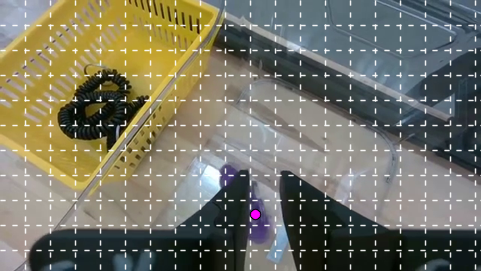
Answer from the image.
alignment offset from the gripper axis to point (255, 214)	Left: 0 millimeters; down: 61 millimeters
